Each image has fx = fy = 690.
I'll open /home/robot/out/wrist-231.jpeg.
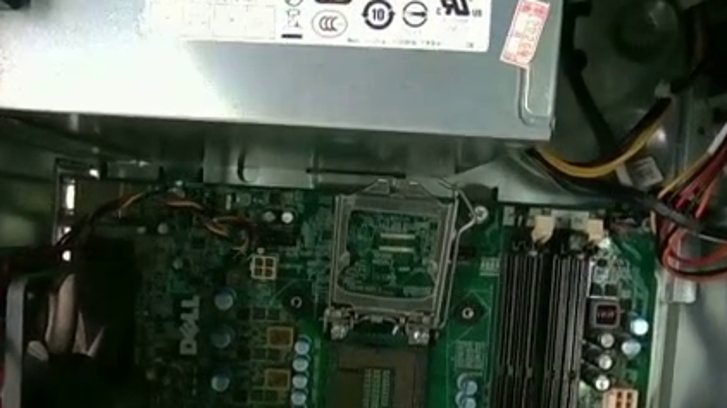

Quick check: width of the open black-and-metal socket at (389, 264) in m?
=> About 0.048 meters
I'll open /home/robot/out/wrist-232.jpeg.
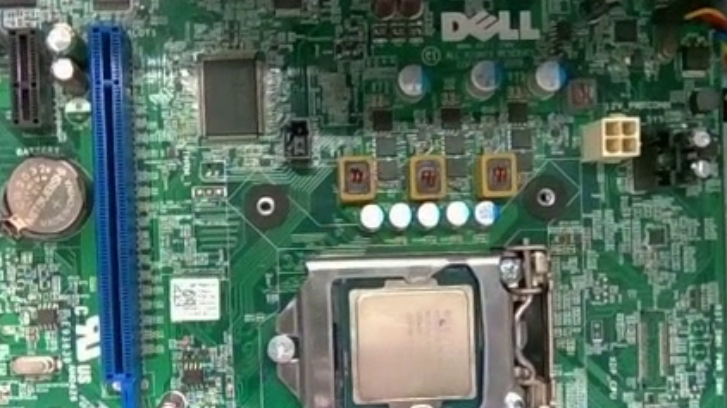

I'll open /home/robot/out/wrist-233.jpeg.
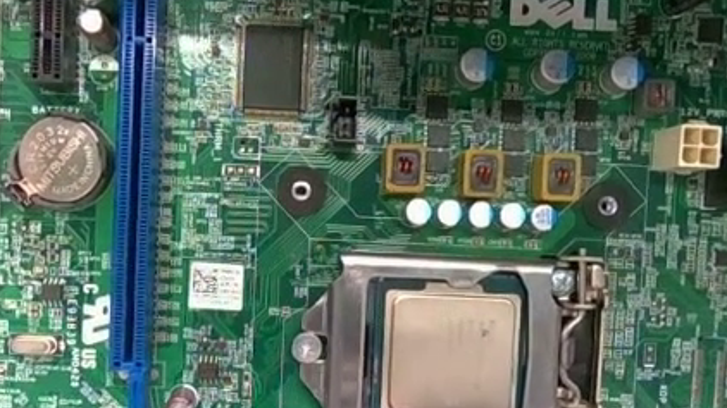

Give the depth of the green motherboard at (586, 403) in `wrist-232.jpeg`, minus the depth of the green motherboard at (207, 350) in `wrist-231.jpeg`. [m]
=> -0.116 meters
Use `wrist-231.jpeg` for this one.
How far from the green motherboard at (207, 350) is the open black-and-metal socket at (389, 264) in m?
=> About 0.089 meters
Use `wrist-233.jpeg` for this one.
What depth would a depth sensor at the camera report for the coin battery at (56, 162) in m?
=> About 0.158 meters
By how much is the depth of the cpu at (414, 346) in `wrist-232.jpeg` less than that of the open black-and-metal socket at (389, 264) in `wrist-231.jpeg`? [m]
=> 0.119 meters
